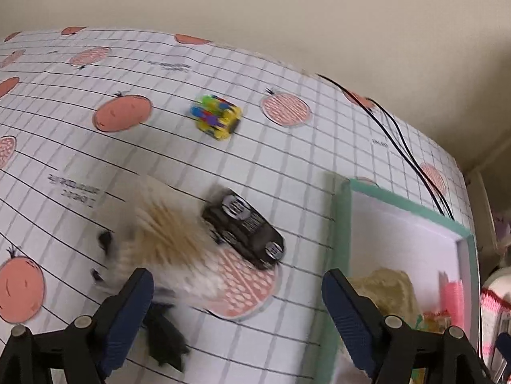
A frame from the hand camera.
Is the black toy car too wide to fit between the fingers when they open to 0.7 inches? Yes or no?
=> Yes.
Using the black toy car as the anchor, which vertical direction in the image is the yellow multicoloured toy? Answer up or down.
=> Up.
